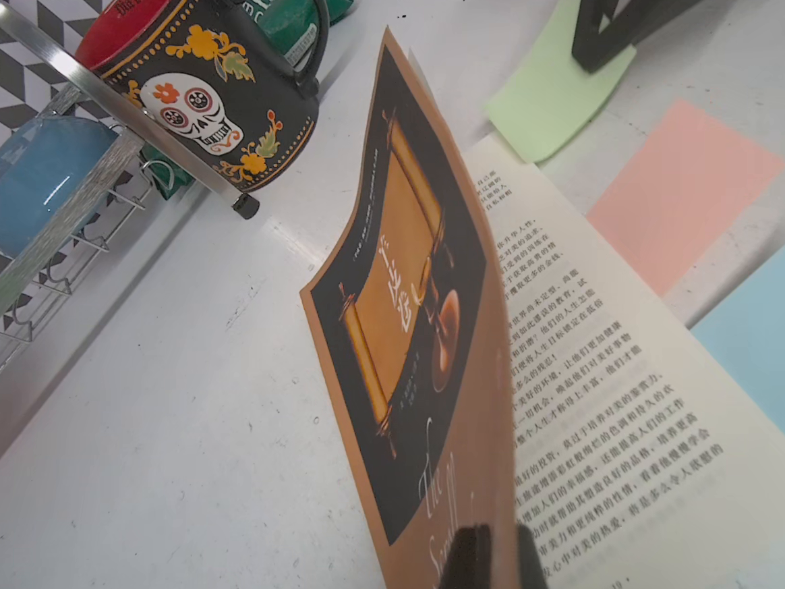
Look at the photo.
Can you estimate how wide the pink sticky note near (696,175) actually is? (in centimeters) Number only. 7.0
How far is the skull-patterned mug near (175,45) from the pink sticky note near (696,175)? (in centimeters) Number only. 29.4
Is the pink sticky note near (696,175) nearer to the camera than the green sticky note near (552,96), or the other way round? pink sticky note
